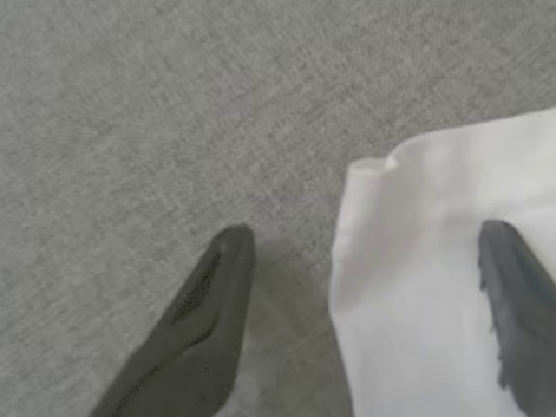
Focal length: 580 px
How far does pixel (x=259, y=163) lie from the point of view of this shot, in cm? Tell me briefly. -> Roughly 11.2cm from the viewpoint.
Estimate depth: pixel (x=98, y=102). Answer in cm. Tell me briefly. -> About 12.6cm.
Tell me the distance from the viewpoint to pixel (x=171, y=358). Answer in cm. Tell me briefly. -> 8.1cm, roughly.
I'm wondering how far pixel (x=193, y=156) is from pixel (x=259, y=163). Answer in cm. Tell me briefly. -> Around 1.4cm.
